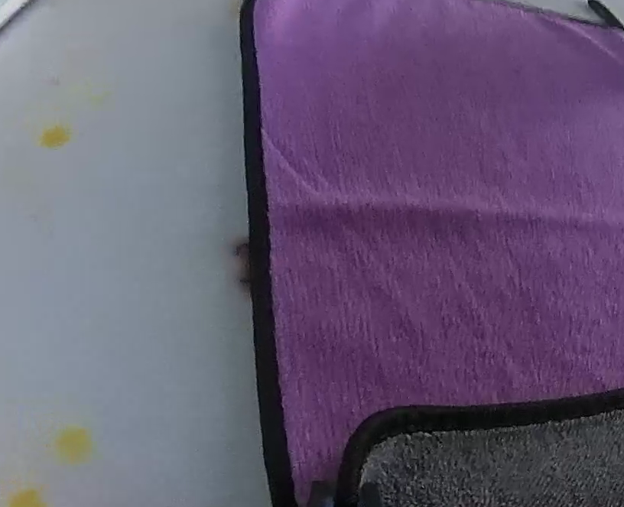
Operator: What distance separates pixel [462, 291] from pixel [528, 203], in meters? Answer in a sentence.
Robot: Pixel [462, 291] and pixel [528, 203] sit about 0.064 meters from each other.
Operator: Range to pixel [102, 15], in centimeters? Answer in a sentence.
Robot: Pixel [102, 15] appears at a camera distance of 28.3 centimeters.
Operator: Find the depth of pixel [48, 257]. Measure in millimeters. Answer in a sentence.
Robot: The distance from the camera to pixel [48, 257] is 200 millimeters.
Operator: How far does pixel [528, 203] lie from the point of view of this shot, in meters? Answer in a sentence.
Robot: From the lens, pixel [528, 203] is about 0.246 meters away.
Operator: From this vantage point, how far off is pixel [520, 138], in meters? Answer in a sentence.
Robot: Seen from the camera, pixel [520, 138] lies at a depth of 0.270 meters.
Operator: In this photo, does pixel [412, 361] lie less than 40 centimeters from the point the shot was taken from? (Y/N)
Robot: Y
